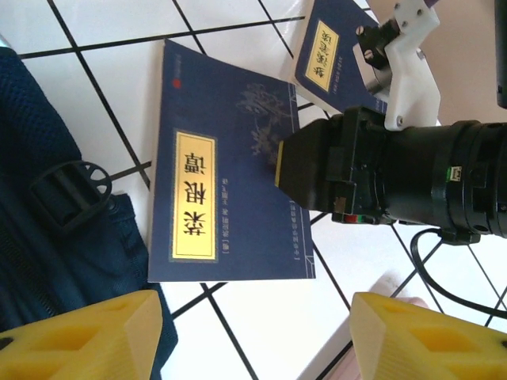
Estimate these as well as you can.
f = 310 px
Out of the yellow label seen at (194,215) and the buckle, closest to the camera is the buckle.
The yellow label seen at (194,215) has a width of 29mm.
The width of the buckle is 47mm.
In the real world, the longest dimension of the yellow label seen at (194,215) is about 92mm.
